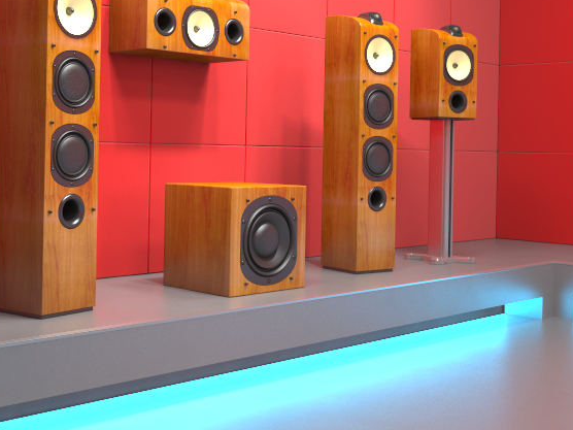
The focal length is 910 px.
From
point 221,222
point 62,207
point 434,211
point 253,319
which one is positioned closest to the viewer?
point 62,207

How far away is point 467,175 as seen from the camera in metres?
5.07

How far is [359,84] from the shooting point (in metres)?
3.58

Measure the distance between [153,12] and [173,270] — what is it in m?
0.91

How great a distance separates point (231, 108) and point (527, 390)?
64.8 inches

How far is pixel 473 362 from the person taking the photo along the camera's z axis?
3.27m

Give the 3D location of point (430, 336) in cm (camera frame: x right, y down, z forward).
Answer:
(58, 48, 370)

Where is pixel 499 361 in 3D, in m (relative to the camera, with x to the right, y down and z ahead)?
(0.76, 0.52, 3.29)

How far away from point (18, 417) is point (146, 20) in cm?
141

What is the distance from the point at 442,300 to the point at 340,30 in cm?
115

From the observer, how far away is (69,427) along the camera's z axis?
2.43m

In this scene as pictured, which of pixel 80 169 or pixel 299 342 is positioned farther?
pixel 299 342

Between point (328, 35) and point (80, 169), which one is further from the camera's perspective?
point (328, 35)

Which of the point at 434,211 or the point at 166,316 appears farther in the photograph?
the point at 434,211

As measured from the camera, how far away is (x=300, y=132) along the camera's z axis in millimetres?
4085

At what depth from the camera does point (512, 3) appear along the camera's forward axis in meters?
5.17

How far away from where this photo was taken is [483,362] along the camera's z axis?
327 centimetres

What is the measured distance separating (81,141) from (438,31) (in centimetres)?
194

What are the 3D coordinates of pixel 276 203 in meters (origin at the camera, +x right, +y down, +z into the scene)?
(-0.03, -0.04, 3.13)

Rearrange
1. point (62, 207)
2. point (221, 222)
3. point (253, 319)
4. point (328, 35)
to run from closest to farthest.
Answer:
point (62, 207), point (253, 319), point (221, 222), point (328, 35)

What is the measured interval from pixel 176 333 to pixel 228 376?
1.41ft

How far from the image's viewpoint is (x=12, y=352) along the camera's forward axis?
226 cm

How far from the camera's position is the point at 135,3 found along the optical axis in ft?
10.5
